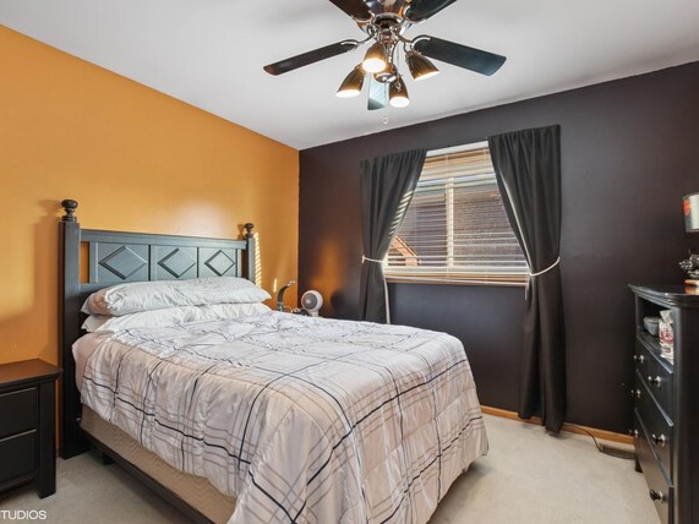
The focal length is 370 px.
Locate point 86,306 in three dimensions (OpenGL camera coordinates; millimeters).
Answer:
(-1718, -291, -2353)

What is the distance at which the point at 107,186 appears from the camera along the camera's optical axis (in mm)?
2606

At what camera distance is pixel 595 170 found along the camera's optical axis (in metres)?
2.79

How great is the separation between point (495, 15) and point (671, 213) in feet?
5.91

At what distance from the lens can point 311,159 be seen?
4.34 m

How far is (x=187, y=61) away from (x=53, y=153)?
3.50 feet

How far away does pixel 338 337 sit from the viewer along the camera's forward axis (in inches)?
87.5

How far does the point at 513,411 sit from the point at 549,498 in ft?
3.68

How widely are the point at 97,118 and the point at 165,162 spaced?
55cm

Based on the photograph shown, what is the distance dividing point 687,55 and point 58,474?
185 inches

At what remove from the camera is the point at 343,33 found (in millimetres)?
2215

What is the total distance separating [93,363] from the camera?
2057 millimetres

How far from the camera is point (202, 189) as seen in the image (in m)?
3.28

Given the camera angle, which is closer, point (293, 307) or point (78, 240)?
point (78, 240)

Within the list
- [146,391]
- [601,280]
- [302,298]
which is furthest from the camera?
[302,298]

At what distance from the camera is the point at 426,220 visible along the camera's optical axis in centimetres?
358

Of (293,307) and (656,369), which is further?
(293,307)

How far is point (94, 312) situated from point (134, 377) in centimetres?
82

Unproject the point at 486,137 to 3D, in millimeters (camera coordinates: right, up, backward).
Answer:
(1177, 1071, -3212)

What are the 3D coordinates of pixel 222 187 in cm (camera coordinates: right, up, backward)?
(-121, 70, -346)

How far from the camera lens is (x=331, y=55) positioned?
180cm

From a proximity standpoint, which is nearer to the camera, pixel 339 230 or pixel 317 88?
pixel 317 88

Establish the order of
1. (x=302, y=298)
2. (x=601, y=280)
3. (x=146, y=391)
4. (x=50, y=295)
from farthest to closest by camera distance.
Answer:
(x=302, y=298)
(x=601, y=280)
(x=50, y=295)
(x=146, y=391)
